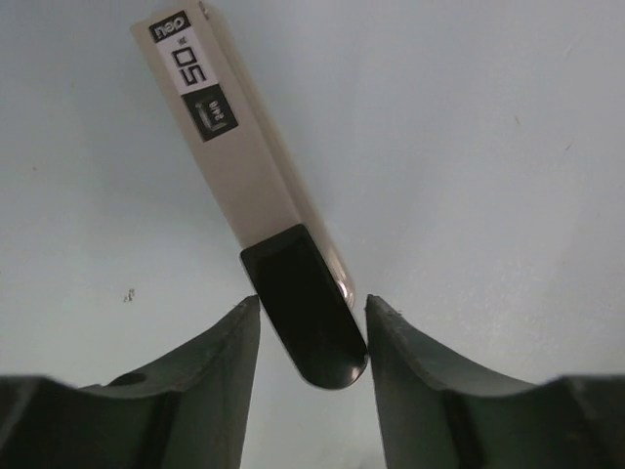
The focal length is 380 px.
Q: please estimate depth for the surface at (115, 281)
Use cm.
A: 17cm
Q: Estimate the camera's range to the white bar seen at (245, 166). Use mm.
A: 120mm
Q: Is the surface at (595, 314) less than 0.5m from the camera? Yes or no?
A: Yes
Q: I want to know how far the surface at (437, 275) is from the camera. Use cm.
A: 19cm
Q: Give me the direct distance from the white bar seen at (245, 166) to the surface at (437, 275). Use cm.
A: 12cm
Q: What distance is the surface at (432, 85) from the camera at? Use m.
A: 0.16m
